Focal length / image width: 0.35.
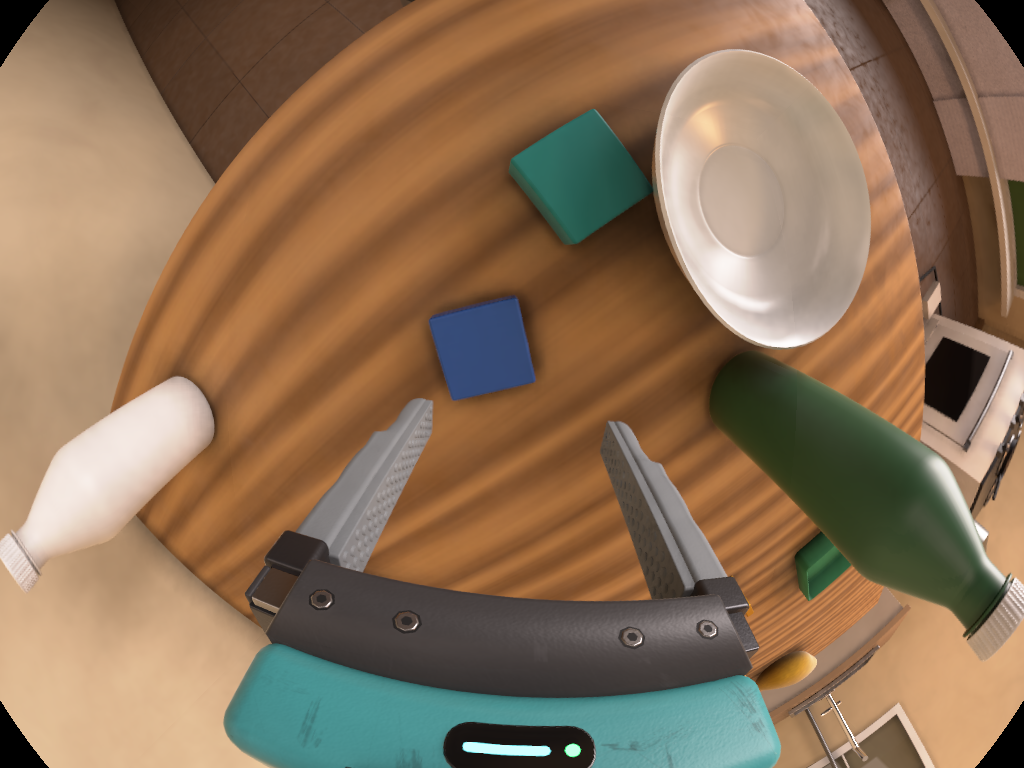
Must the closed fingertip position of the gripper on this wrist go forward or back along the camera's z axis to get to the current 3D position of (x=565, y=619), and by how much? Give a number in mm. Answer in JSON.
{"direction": "back", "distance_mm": 115}

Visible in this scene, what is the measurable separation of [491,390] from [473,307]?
0.171 feet

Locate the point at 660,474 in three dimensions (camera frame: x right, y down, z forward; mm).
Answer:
(53, 33, 120)

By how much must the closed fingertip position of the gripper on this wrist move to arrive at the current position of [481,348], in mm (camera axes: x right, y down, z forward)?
(-21, -41, 46)

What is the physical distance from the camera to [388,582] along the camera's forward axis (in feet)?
0.179

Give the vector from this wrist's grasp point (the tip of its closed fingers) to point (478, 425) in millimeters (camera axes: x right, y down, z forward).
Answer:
(-26, 9, 82)

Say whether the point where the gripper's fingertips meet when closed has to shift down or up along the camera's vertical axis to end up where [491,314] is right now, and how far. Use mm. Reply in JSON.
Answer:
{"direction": "up", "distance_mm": 60}

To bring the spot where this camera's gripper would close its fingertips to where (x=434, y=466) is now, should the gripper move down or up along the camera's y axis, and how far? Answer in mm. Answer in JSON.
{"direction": "down", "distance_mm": 41}

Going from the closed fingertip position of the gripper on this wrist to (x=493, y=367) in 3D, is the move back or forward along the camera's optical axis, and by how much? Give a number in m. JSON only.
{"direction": "forward", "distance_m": 0.051}

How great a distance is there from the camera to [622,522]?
0.953 feet

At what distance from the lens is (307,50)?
2.292ft

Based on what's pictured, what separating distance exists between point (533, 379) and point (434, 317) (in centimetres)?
7.0

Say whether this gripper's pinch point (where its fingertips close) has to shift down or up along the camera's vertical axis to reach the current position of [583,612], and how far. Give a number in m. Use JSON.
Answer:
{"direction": "down", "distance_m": 0.019}

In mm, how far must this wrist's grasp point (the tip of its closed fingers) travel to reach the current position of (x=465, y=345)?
69

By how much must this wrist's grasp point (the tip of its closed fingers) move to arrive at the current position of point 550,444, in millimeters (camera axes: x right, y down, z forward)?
(25, 23, 90)

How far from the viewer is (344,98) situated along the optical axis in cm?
16.3

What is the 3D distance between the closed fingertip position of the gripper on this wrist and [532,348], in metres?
0.078

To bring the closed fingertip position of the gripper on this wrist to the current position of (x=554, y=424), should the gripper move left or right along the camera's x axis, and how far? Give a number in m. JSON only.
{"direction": "right", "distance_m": 0.027}

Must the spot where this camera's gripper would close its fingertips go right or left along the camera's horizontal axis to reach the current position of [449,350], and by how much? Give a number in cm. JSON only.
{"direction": "left", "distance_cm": 4.0}

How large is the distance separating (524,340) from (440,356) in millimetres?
51
